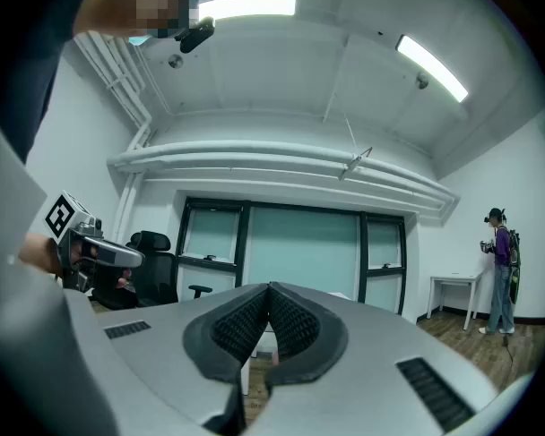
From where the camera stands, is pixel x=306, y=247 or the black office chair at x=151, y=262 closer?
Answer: The black office chair at x=151, y=262
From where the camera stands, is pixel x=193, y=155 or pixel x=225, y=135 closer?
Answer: Pixel x=193, y=155
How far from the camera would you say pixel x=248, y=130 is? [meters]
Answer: 1.73m
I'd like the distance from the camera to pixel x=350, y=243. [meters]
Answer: 1.83m
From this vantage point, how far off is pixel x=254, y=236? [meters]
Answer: 1.83m
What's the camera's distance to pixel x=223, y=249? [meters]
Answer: 1.77m
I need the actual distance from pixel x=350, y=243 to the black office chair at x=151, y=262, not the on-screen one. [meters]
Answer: 2.38m
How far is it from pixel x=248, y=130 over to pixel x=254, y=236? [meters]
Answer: 1.53m
